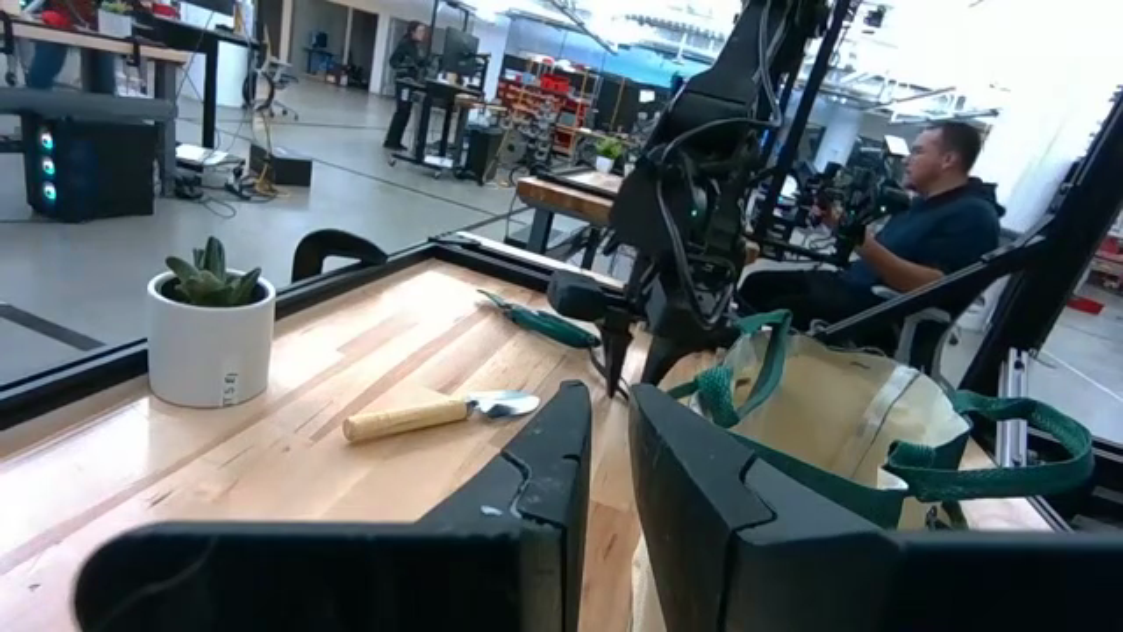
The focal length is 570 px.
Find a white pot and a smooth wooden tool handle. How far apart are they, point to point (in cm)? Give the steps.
White pot: at (207, 341), depth ~ 37.7 cm
Smooth wooden tool handle: at (372, 423), depth ~ 39.4 cm
Offset across the image ~ 12.0 cm
Depth offset = 39.4 - 37.7 = 1.7 cm
Straight-line distance = sqrt(offset across the image**2 + depth offset**2) = sqrt(12.0**2 + 1.7**2) = 12.1 cm
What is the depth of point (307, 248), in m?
0.692
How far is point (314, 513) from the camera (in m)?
0.324
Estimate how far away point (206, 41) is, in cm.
366.9
